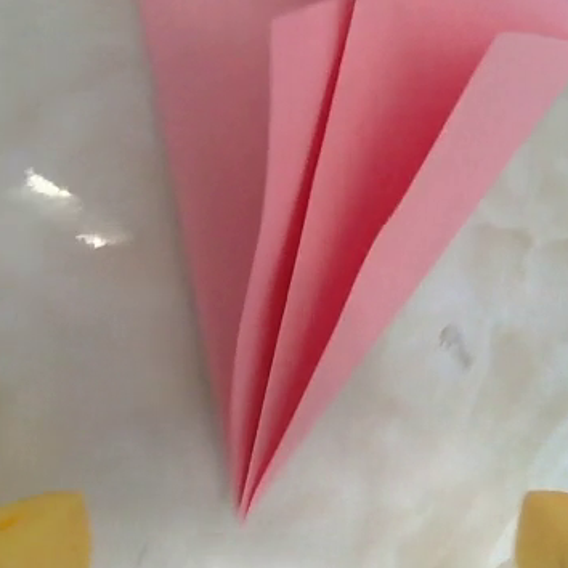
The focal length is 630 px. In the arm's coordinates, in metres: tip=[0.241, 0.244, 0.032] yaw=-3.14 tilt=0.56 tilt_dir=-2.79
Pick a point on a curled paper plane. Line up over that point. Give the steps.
Curled paper plane: at (361, 50)
Spot straight below the gripper: (226, 439)
Offset right in the picture ≈ 0.028 m
Offset up in the picture ≈ 0.069 m
Picture right, in the arm's axes = (cos(yaw), sin(yaw)) = (cos(-3.14), sin(-3.14)) = (-1.000, -0.002)
Picture up, in the arm's axes = (-sin(yaw), cos(yaw)) = (0.002, -1.000)
Move = offset right × picture right + offset up × picture up = 0.028 × (-1.000, -0.002) + 0.069 × (0.002, -1.000) = (-0.028, -0.069) m
New position = tip + move = (0.241, 0.244) + (-0.028, -0.069) = (0.213, 0.175) m
Length of the move = √((-0.028)² + (-0.069)²) = 0.074 m
Lined up to begin with (within 0.02 m)? 0.074 ≥ 0.02, so no
